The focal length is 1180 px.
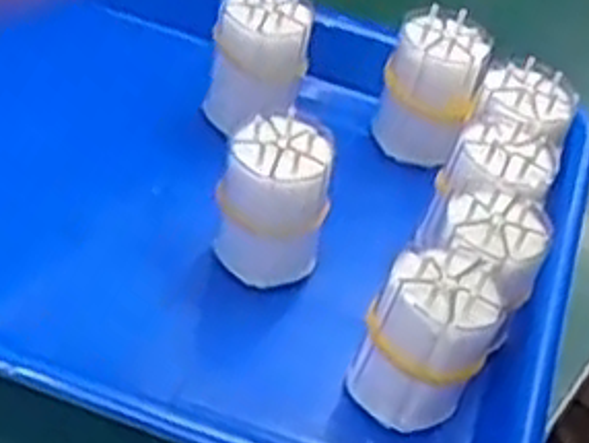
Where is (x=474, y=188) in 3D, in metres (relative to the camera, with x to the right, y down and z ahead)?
(0.064, -0.012, 0.419)

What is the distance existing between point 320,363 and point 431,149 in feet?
0.399

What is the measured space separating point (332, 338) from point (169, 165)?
0.097m

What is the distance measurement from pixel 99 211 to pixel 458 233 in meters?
0.144

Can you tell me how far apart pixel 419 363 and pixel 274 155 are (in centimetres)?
8.9

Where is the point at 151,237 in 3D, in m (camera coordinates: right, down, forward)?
(-0.056, 0.007, 0.464)

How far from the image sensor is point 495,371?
430mm

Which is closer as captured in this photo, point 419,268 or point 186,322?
point 419,268

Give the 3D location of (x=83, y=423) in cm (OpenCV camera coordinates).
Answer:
(-6.7, 6.4, 37.6)

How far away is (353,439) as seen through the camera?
410 mm

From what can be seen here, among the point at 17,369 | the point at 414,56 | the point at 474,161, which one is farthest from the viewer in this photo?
the point at 414,56

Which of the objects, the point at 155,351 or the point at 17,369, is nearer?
the point at 17,369

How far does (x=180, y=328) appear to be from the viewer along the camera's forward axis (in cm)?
44.2

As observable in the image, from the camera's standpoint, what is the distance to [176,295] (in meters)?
0.451

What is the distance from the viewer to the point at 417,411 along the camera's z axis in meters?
0.407

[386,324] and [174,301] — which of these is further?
[174,301]

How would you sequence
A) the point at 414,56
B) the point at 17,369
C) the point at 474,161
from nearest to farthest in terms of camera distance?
the point at 17,369 → the point at 474,161 → the point at 414,56

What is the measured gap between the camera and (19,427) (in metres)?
0.385

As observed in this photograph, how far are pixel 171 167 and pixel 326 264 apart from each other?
2.91 inches

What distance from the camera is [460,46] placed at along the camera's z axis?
484 millimetres

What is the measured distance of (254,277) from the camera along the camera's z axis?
1.469 feet

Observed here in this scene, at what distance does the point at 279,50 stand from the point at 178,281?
0.336 feet

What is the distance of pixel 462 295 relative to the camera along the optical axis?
0.377 meters
